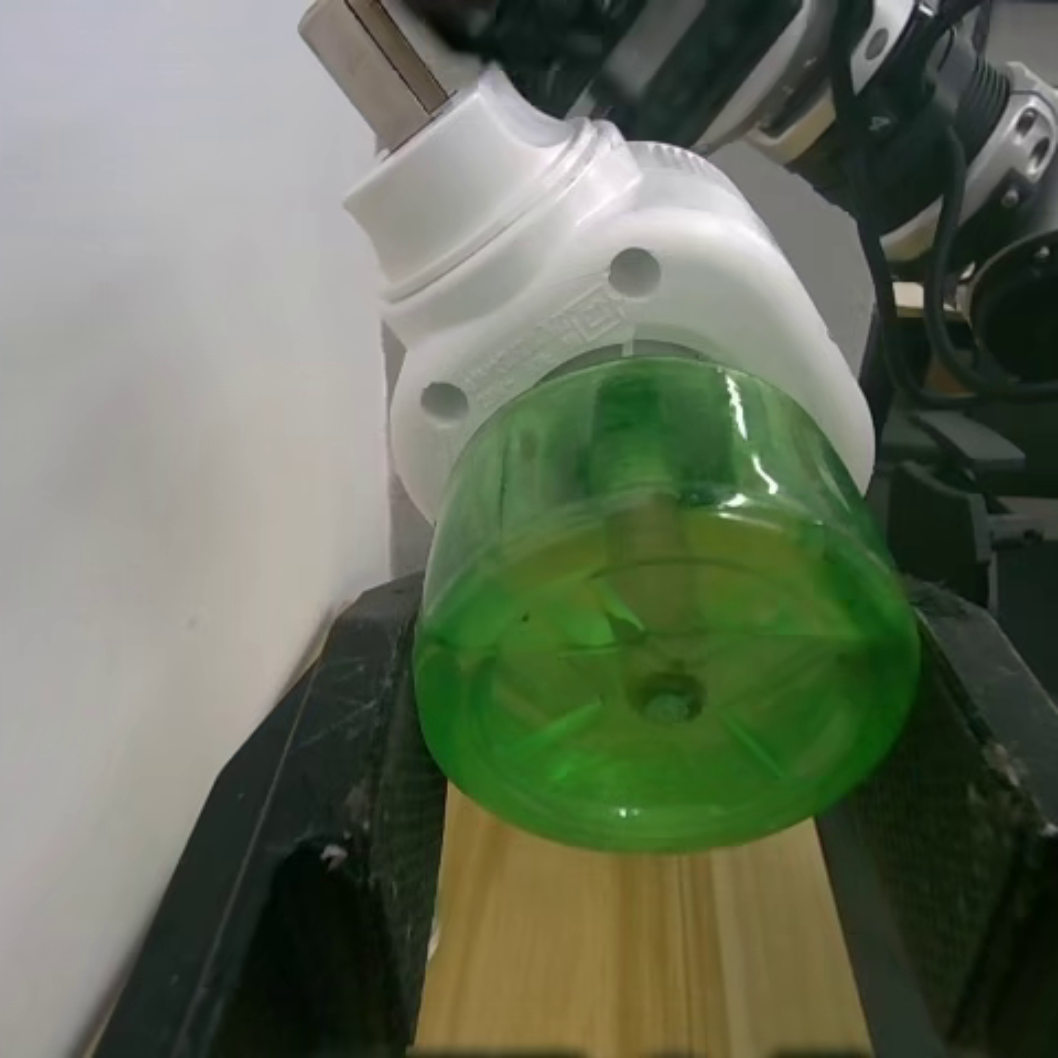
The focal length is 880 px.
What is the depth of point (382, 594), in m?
0.084
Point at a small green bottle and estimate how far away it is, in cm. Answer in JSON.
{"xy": [666, 644], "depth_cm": 6.8}
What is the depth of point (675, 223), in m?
0.088
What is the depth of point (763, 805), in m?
0.075
